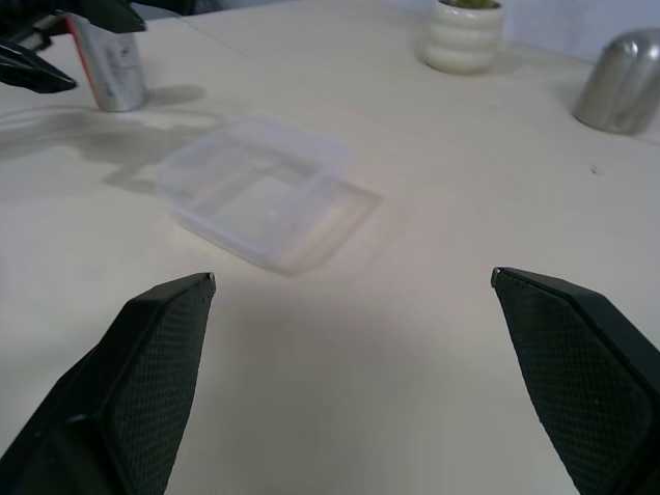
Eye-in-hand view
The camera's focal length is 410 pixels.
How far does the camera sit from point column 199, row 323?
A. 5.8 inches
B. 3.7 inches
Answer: B.
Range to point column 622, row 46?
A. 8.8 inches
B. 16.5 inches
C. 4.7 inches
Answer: B.
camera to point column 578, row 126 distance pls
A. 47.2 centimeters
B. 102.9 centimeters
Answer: A.
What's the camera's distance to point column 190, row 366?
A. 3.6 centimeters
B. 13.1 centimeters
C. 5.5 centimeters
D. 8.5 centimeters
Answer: D.
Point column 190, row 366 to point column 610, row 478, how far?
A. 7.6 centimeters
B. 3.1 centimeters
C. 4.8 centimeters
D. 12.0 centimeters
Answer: A.
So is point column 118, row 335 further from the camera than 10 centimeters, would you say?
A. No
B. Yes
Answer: A.
